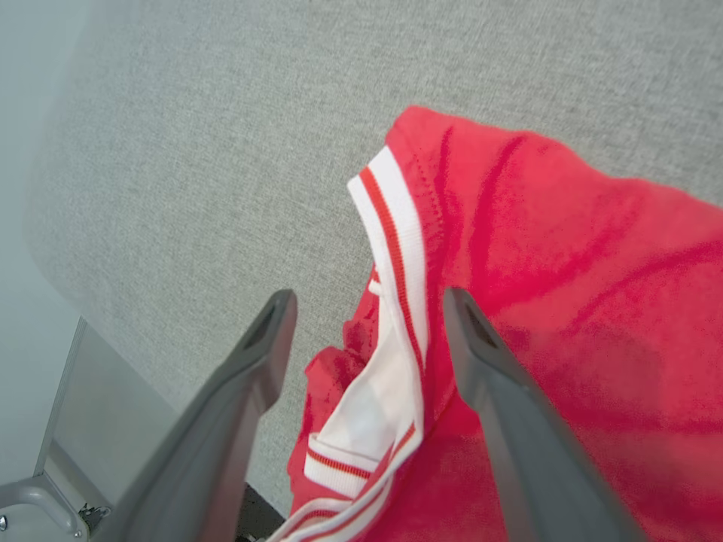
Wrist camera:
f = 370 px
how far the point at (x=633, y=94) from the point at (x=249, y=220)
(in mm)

171 millimetres.

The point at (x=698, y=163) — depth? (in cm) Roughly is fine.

11 centimetres.

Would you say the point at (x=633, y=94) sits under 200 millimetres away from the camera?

Yes.

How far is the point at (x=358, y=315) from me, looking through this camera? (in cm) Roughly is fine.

15 centimetres.

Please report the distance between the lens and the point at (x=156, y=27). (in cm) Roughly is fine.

26 centimetres.

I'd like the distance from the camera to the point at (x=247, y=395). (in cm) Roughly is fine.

7 centimetres.

